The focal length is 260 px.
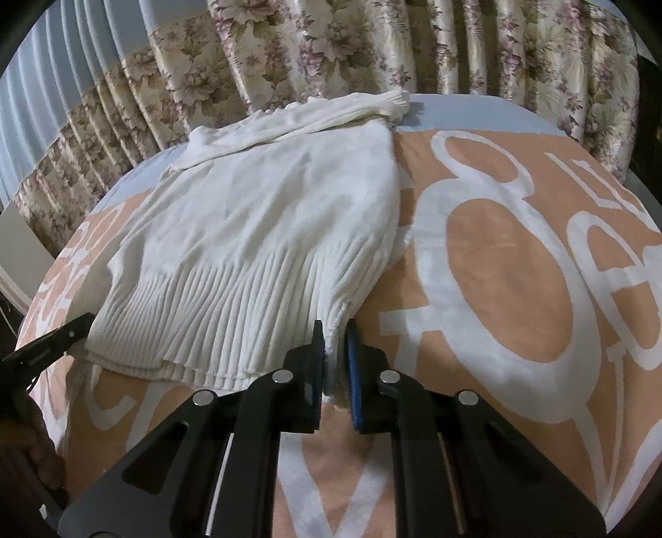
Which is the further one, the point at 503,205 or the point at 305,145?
the point at 305,145

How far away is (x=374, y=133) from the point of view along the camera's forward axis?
0.262m

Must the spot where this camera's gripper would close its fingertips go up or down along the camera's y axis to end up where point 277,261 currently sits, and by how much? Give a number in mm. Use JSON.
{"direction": "up", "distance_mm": 39}

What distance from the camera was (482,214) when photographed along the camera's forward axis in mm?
161

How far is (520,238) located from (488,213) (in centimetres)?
3.2

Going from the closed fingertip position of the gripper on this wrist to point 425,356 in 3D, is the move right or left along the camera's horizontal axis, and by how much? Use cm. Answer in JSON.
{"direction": "right", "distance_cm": 4.4}

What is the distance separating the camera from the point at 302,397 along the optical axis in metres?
0.073

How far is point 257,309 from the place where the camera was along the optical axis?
0.137 metres

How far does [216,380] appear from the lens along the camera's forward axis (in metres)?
0.121

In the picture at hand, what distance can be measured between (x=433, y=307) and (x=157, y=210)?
32.9 cm

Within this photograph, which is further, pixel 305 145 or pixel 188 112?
pixel 188 112

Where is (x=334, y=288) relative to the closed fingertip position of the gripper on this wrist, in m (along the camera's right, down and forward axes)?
(0.000, -0.024, 0.003)

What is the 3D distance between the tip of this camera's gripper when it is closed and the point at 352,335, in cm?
2.4

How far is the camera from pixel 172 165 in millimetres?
366

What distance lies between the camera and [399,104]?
0.981ft

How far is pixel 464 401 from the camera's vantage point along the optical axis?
0.204 ft

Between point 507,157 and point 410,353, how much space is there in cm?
23.8

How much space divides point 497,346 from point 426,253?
0.071m

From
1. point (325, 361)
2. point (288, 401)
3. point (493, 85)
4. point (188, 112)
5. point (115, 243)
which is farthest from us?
point (188, 112)

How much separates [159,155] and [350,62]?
568 mm

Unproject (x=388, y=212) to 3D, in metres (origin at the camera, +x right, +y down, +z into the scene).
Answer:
(0.038, -0.035, 0.165)

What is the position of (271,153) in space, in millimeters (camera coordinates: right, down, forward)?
(-73, -135, 285)

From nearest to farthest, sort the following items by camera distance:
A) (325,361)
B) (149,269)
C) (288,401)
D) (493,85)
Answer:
(288,401), (325,361), (149,269), (493,85)

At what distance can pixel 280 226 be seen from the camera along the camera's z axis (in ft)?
0.602

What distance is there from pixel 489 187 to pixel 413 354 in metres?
0.157

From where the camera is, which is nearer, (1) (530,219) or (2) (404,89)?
(1) (530,219)

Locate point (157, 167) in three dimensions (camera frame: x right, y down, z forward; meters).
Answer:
(-0.385, -0.216, 0.443)
